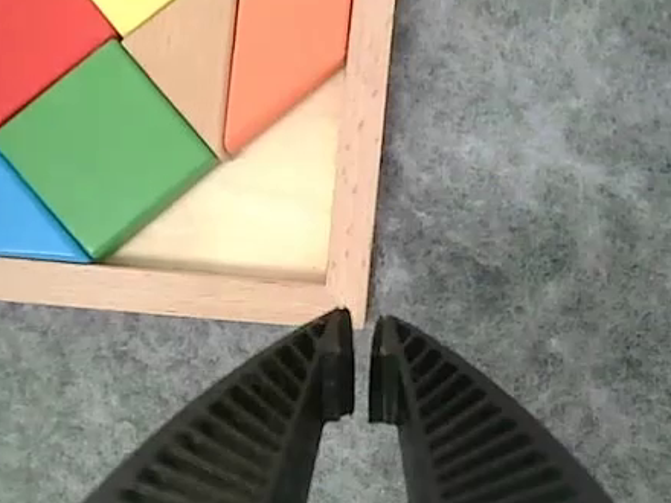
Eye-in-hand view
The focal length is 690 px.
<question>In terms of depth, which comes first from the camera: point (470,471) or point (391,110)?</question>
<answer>point (470,471)</answer>
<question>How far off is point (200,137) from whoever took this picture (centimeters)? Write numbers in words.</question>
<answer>sixteen centimetres</answer>
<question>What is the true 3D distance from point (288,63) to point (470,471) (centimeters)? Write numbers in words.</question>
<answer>ten centimetres</answer>
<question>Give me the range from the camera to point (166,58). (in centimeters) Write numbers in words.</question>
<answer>sixteen centimetres</answer>
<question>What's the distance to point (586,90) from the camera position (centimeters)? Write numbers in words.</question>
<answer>seventeen centimetres</answer>
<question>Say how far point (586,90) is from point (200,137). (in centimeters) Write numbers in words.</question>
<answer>nine centimetres</answer>
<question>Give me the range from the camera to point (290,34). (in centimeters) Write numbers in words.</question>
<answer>sixteen centimetres</answer>
